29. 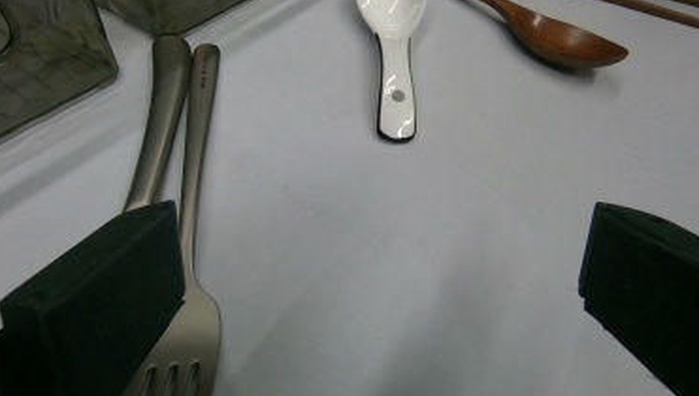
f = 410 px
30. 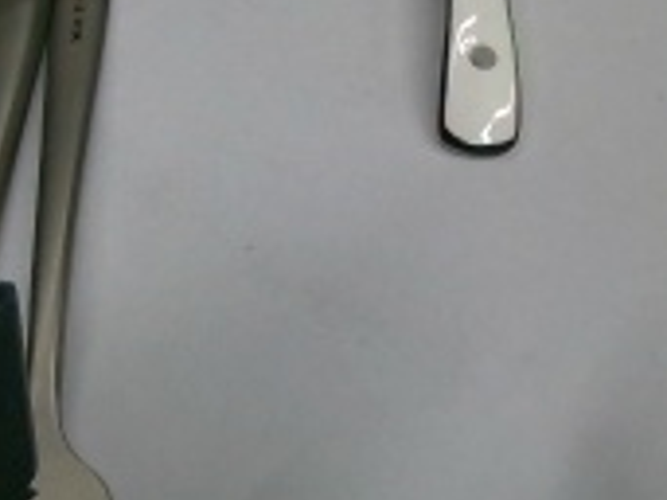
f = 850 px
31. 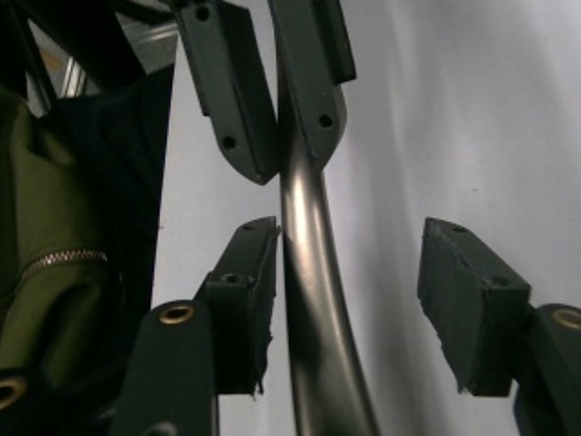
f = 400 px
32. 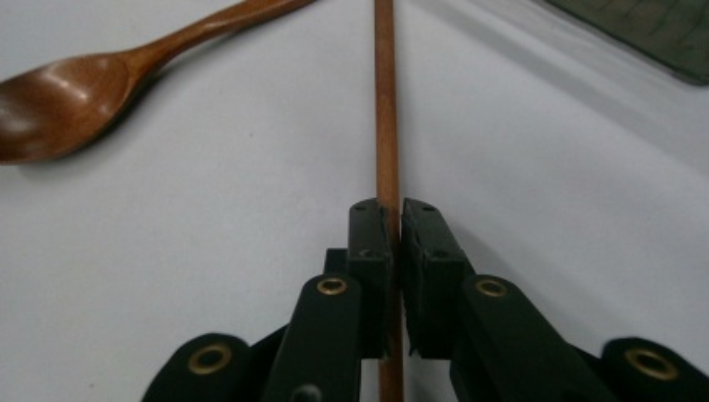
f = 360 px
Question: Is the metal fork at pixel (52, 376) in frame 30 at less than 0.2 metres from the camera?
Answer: Yes

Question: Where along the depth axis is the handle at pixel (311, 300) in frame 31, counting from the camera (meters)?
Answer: 0.078 metres

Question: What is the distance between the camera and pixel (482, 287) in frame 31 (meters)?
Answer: 0.066 metres

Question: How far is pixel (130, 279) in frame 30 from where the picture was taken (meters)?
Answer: 0.155 metres

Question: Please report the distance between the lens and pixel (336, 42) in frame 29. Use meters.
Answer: 0.224 metres

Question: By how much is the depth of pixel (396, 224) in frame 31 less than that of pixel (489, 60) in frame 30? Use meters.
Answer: 0.042 metres

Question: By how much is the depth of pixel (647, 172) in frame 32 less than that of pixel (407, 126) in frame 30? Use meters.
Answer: 0.064 metres

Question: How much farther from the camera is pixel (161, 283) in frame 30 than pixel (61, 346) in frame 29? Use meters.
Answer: 0.104 metres

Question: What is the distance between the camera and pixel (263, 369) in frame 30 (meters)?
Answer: 0.146 metres

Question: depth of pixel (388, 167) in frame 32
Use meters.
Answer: 0.117 metres

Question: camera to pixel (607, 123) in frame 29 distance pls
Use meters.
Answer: 0.208 metres

